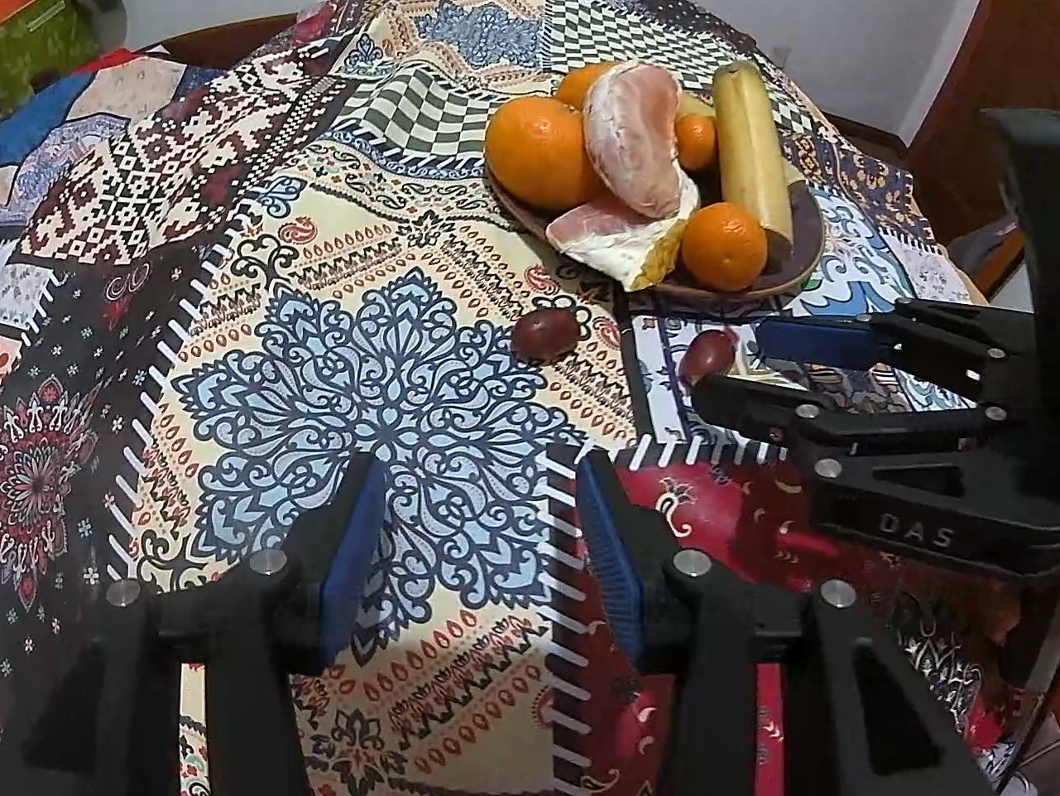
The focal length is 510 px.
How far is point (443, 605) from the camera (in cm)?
12.5
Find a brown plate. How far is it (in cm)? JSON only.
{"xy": [787, 275], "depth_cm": 21.3}
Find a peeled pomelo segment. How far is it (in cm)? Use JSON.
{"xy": [630, 106], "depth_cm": 19.9}
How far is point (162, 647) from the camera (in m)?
0.057
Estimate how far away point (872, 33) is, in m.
1.228
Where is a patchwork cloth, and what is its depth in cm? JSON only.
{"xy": [285, 275], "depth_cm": 19.2}
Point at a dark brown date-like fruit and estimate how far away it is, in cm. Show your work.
Location: (544, 335)
Opposite edges: (511, 335), (579, 335)
Size in the image = 579 - 511 = 68 px
Physical size ~ 2.6 cm
Depth = focal length * physical size / size in the image = 510 * 2.6 / 68 = 19.5 cm
